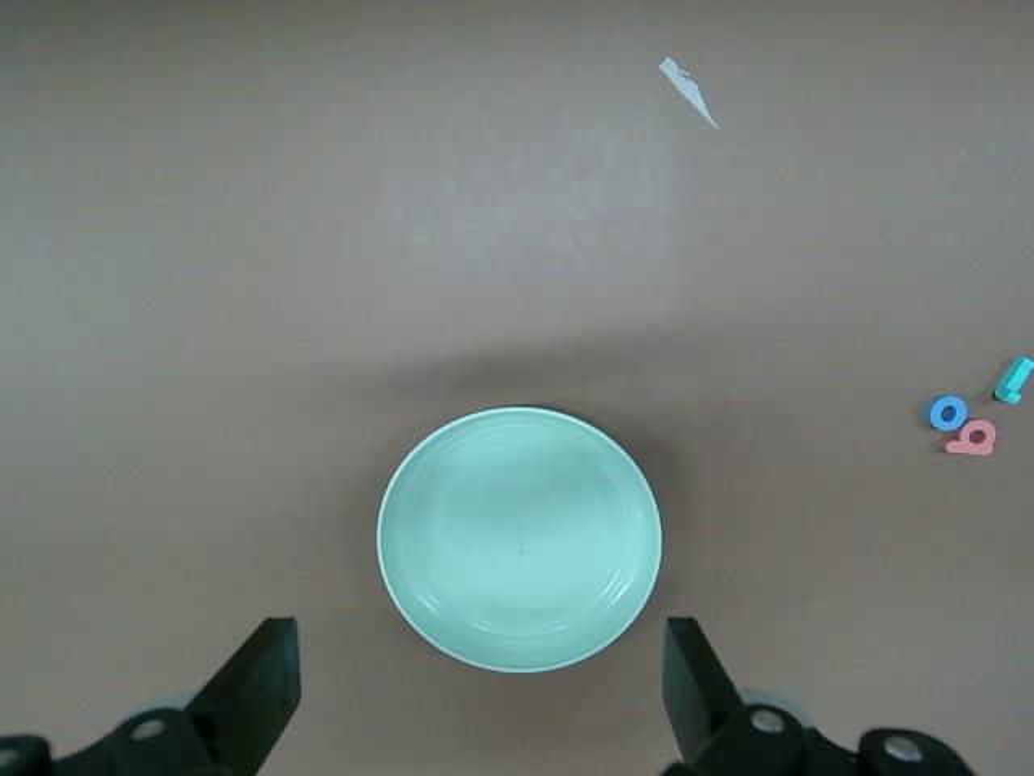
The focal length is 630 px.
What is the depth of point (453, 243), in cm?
42.2
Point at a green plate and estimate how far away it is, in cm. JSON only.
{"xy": [519, 526], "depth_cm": 45.3}
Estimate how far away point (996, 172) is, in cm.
40.2
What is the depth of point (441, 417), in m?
0.445
